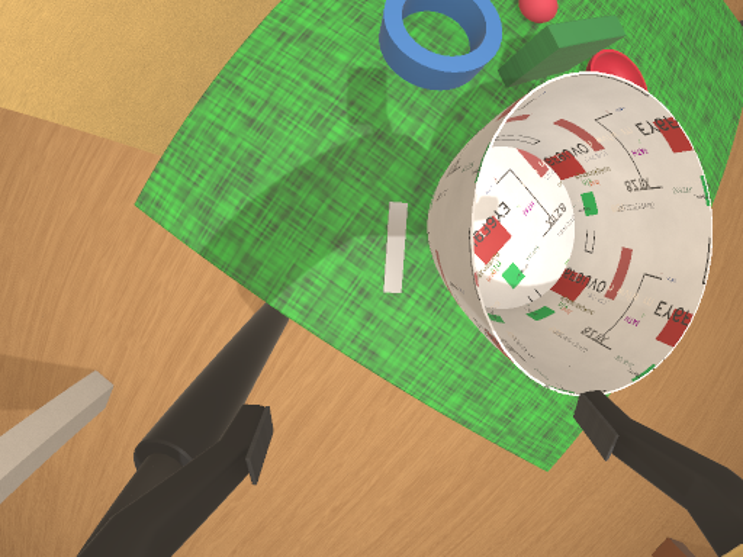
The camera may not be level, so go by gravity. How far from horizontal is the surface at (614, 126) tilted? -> about 87°
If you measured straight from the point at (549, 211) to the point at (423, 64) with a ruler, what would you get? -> about 188 millimetres
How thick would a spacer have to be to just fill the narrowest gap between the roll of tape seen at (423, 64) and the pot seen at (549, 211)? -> about 56 millimetres
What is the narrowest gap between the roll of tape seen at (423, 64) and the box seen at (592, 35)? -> about 17 millimetres
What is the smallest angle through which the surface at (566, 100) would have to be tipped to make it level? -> about 87°
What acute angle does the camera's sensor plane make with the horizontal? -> about 10°
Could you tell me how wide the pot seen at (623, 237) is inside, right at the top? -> about 191 millimetres
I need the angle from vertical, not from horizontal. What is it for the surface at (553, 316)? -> about 8°
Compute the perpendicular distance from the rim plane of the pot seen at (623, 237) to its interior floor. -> about 167 millimetres
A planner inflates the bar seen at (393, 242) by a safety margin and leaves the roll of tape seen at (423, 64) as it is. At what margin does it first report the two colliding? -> about 113 millimetres
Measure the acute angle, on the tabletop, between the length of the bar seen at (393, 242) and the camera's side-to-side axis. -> about 86°
